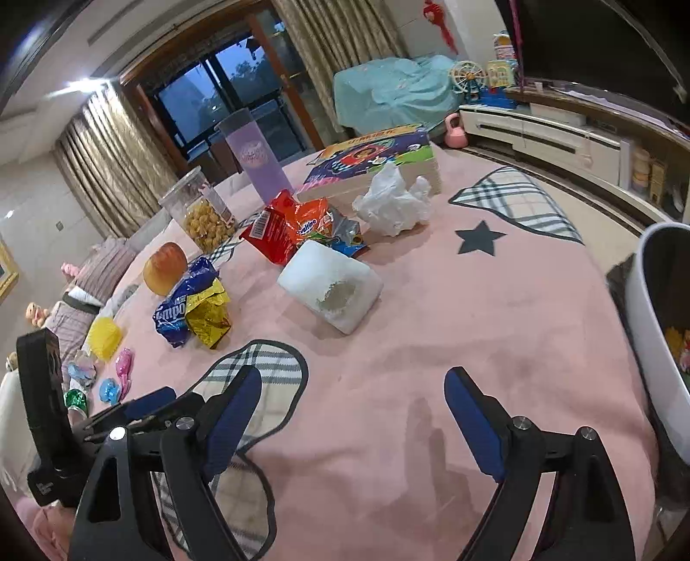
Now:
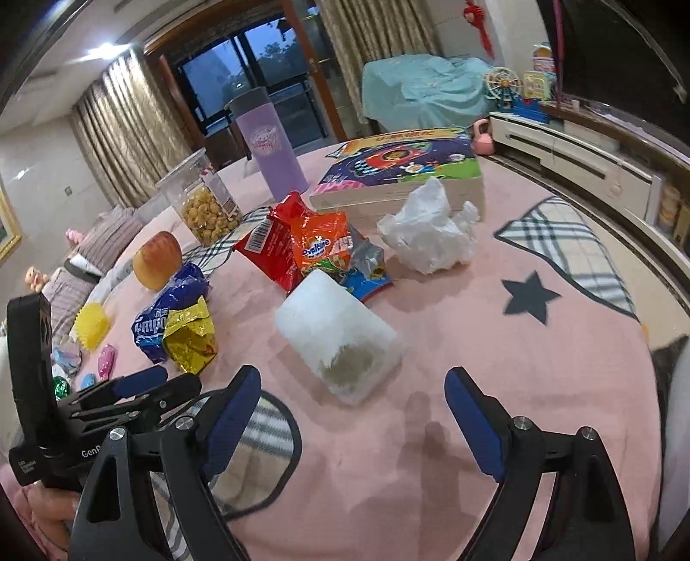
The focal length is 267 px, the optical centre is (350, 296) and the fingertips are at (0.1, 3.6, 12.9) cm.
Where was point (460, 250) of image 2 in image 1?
[417, 213]
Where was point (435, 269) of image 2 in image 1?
[400, 230]
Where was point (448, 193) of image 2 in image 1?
[404, 172]
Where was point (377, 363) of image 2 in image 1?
[359, 289]
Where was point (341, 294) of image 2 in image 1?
[328, 251]
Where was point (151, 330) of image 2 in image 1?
[171, 316]
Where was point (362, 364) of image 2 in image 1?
[348, 293]
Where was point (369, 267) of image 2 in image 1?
[349, 237]
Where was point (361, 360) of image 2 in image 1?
[347, 290]
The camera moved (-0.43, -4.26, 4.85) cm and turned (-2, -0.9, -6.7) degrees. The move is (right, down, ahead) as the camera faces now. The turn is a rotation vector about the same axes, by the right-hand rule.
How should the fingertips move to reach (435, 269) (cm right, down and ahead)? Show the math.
Match in image 1: (400, 230)
Lens distortion: small
Without the rotation = (400, 230) rotated by (2, 0.9, 6.7) degrees = (413, 226)
Shift in y = 226 - 269 = -43 px
Pixels from centre = 226 - 296 = -70 px
Depth = (focal length · move down - pixels from centre · move ahead) / shift = (267 · (-4.26) - (-70) · 4.85) / (-43) = (-1137.42 - (-339.5)) / (-43) = -797.92 / (-43) = 18.6 cm
Right of the camera ≈ 6.1 cm
Down from the camera ≈ -2.0 cm
From the fingertips = (right, down, depth) - fingertips = (6.1, -2.0, 18.6) - (0.1, 3.6, 12.9) = (6.0, -5.6, 5.7) cm
Between the fingers? no
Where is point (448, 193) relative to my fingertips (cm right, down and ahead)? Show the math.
Match in image 1: (404, 172)
Lens distortion: too large to triangulate
Depth by eye ≈ 21.8 cm
Right of the camera ≈ 8.9 cm
Down from the camera ≈ -9.4 cm
From the fingertips = (right, down, depth) - fingertips = (8.9, -9.4, 21.8) - (0.1, 3.6, 12.9) = (8.8, -13.0, 8.9) cm
Between the fingers? no
